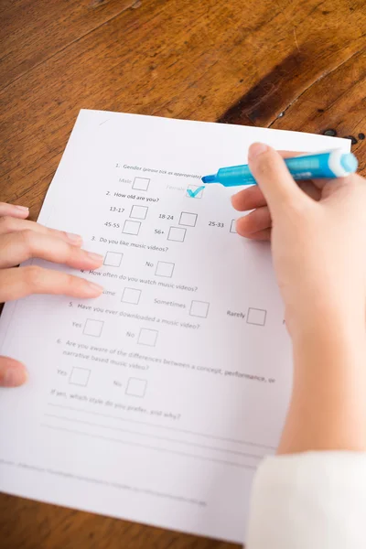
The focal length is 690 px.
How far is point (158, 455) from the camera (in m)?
0.50
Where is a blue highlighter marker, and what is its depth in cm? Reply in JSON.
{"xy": [296, 169], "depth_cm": 50.9}
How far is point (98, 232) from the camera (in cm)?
58.9
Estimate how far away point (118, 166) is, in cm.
61.6
